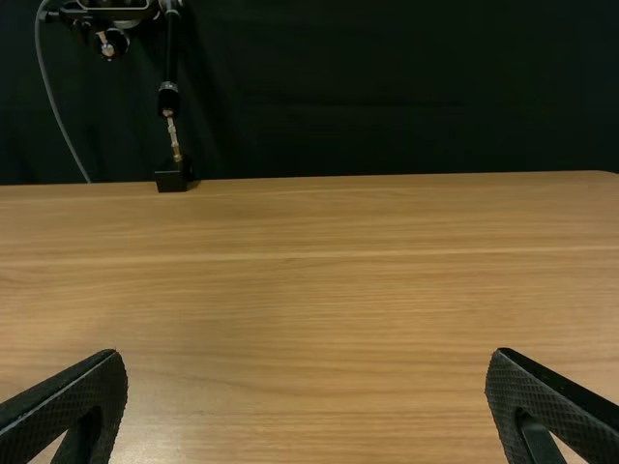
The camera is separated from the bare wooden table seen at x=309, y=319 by 0.332 m.
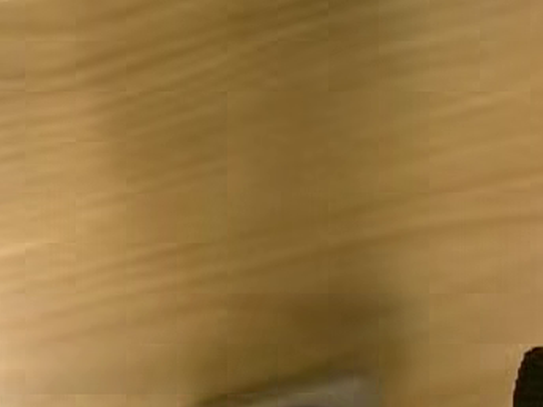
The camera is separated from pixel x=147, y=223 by 0.282 m.
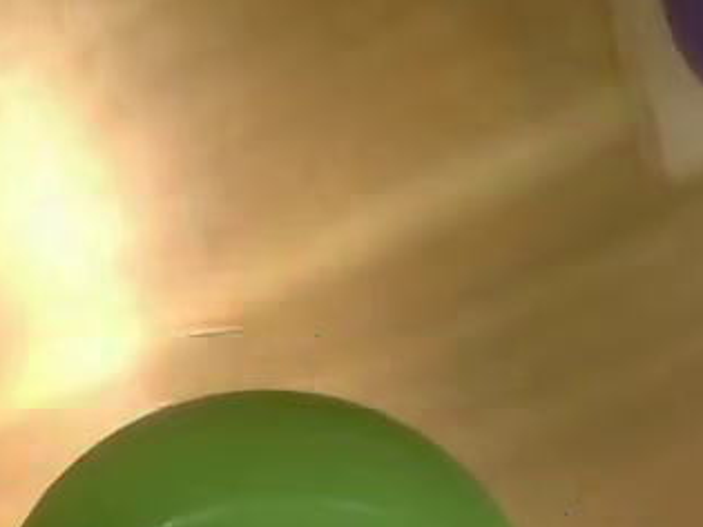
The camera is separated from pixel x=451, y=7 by 0.201 m.
